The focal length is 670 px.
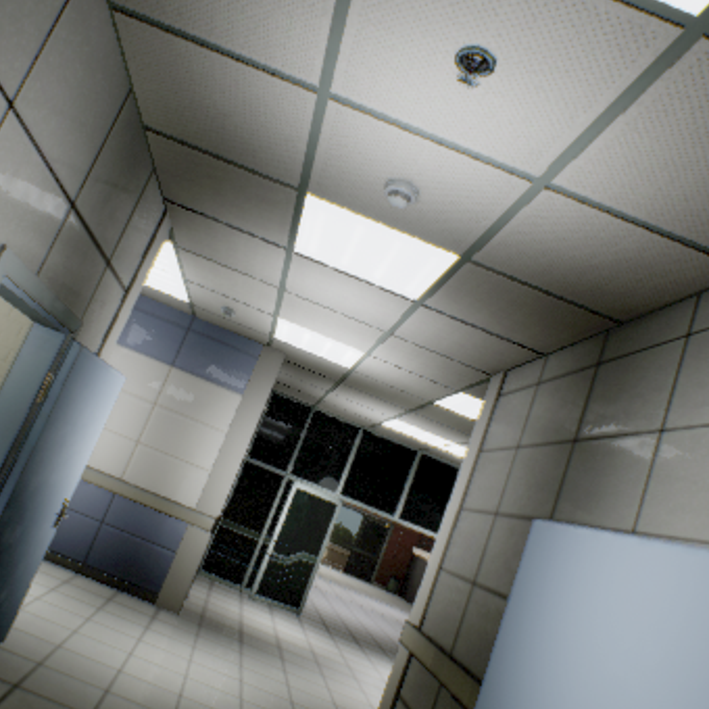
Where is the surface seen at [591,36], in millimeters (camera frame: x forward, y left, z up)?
(2099, -709, 968)

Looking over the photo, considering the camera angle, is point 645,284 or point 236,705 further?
point 236,705

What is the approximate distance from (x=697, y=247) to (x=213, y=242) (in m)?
3.42

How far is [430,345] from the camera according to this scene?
571 centimetres

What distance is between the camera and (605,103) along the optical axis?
2.35 metres

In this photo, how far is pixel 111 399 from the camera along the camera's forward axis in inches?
189

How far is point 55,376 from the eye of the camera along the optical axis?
3831 mm

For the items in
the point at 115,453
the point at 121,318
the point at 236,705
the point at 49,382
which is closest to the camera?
the point at 49,382

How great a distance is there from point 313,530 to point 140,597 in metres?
4.03

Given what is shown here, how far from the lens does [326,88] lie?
111 inches

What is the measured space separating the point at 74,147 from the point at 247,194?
1.28 metres

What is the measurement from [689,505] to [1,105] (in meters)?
3.05

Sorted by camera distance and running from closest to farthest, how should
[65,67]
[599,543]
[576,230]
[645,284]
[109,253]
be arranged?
[65,67] < [599,543] < [576,230] < [645,284] < [109,253]

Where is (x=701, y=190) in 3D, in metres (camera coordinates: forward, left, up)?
(2.62, -1.28, 0.61)

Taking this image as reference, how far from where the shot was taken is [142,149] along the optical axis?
391 cm

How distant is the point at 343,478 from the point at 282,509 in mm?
1224

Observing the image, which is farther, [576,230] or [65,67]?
[576,230]

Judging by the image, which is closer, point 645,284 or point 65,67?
point 65,67

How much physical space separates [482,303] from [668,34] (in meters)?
2.49

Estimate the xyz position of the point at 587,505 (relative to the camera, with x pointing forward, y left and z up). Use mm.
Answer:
(3577, -1183, -781)

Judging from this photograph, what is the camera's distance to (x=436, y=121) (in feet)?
9.05

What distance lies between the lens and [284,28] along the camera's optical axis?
2.52 m

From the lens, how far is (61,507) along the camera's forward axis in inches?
181
